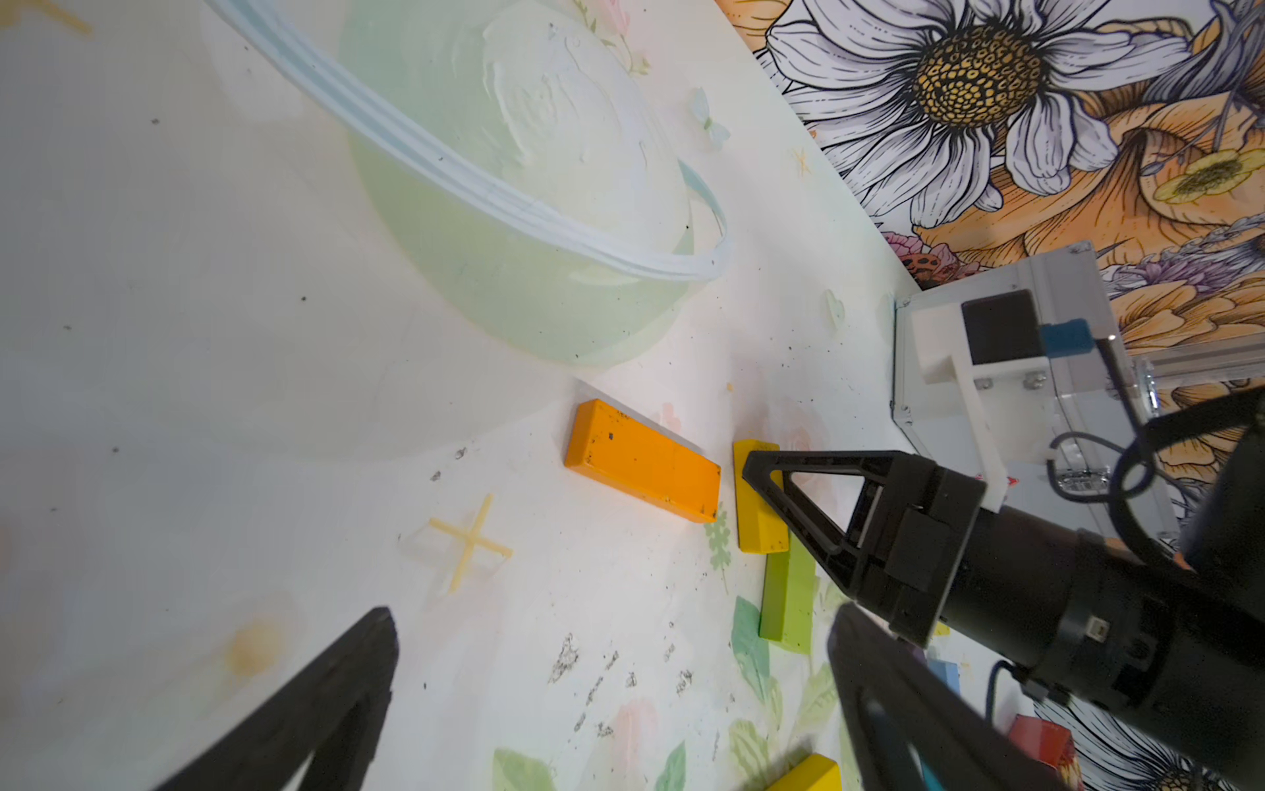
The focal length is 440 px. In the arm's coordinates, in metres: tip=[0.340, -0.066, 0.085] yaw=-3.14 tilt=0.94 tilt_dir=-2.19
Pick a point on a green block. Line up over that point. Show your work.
Green block: pixel (787, 595)
Going straight down, the gripper lands at: (474, 582)
Offset right in the picture ≈ 0.177 m
Offset up in the picture ≈ -0.022 m
Picture right, in the arm's axes = (cos(yaw), sin(yaw)) = (cos(-3.14), sin(-3.14)) = (-1.000, -0.002)
Picture up, in the arm's axes = (-sin(yaw), cos(yaw)) = (0.002, -1.000)
Move = offset right * picture right + offset up * picture up = 0.177 * (-1.000, -0.002) + (-0.022) * (0.002, -1.000) = (-0.177, 0.022) m
New position = tip + move = (0.340, -0.066) + (-0.177, 0.022) = (0.163, -0.044) m
Length of the move = sqrt((-0.177)^2 + 0.022^2) = 0.178 m
Lined up before moving (within 0.02 m)? 0.178 >= 0.02, so no
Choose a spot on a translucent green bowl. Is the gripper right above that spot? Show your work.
Translucent green bowl: pixel (479, 184)
Going straight down, the gripper lands at: (474, 582)
Offset right in the picture ≈ -0.009 m
Offset up in the picture ≈ 0.149 m
Picture right, in the arm's axes = (cos(yaw), sin(yaw)) = (cos(-3.14), sin(-3.14)) = (-1.000, -0.002)
Picture up, in the arm's axes = (-sin(yaw), cos(yaw)) = (0.002, -1.000)
Move = offset right * picture right + offset up * picture up = -0.009 * (-1.000, -0.002) + 0.149 * (0.002, -1.000) = (0.009, -0.149) m
New position = tip + move = (0.340, -0.066) + (0.009, -0.149) = (0.349, -0.215) m
Length of the move = sqrt(0.009^2 + (-0.149)^2) = 0.149 m
Lined up (within 0.02 m)? 0.149 >= 0.02, so no
